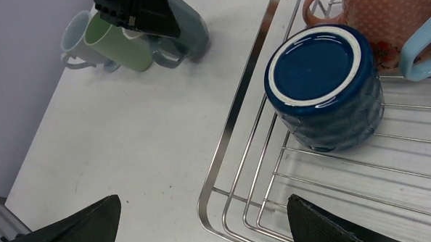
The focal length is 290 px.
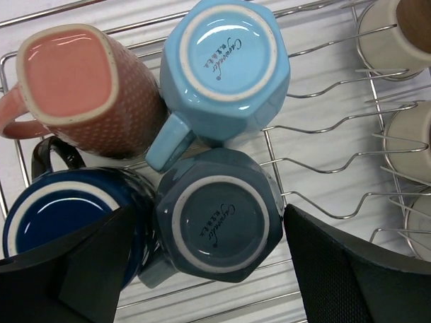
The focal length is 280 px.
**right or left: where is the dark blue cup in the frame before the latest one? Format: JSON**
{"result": "right"}

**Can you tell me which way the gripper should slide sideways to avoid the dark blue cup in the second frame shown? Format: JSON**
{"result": "right"}

